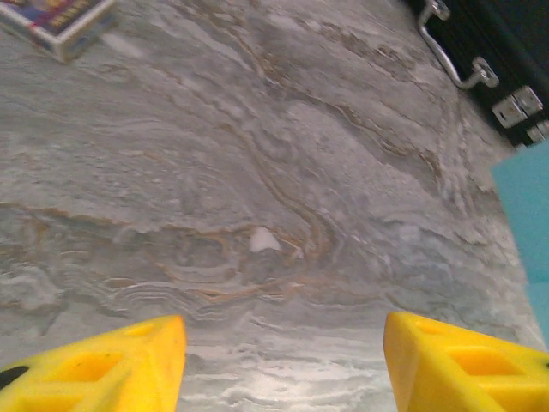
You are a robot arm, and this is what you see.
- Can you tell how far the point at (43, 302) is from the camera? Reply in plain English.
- It's about 177 mm away.
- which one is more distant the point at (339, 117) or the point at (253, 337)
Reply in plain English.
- Looks like the point at (339, 117).
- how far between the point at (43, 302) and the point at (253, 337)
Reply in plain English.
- Roughly 119 mm in a straight line.
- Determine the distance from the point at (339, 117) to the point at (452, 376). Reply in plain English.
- That's roughly 271 mm.
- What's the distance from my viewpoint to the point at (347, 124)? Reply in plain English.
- Maybe 307 mm.
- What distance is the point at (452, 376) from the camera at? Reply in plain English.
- Estimated at 60 mm.
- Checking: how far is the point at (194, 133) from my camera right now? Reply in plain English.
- The camera is 245 mm from the point at (194, 133).
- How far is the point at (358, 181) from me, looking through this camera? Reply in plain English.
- Around 288 mm.
